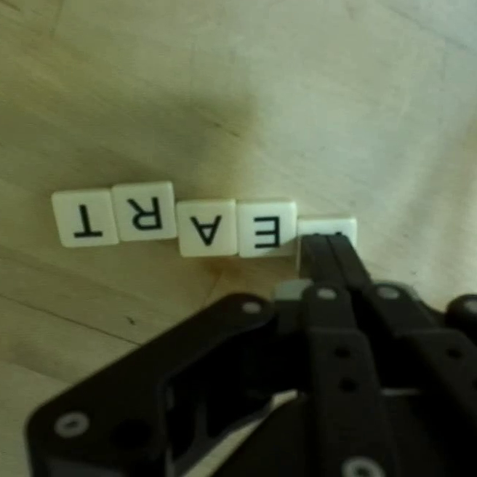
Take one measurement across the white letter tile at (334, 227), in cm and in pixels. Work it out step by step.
Real size ≈ 2.0 cm
Edges: (298, 219), (358, 233)
Size in pixels = √((358 - 298)² + (233 - 219)²) = 62 px
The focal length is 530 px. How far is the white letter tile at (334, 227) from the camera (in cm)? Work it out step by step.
Depth = focal length · real size / size in pixels = 530 · 2.0 / 62 = 17.1 cm
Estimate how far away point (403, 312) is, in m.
0.119
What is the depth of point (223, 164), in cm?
16.4
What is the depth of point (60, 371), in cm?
19.9
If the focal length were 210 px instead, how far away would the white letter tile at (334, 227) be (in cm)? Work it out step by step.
Depth = focal length · real size / size in pixels = 210 · 2.0 / 62 = 6.8 cm
